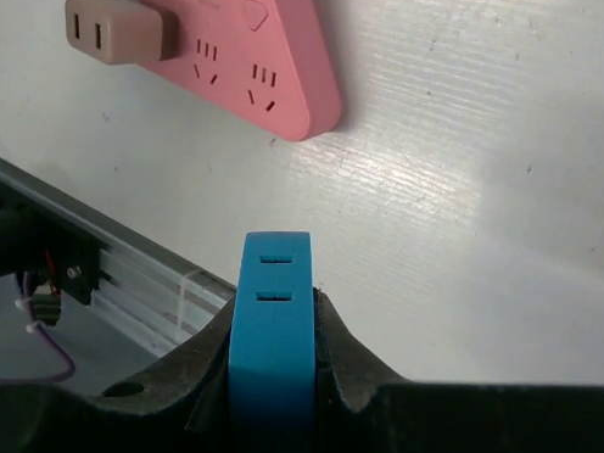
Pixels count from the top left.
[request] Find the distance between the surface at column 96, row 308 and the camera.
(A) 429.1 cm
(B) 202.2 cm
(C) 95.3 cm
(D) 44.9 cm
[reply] (D)
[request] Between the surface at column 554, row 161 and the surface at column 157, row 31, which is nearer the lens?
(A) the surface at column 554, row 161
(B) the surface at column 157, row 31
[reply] (A)
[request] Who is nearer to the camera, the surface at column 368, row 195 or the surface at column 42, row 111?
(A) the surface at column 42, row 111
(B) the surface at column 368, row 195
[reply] (B)
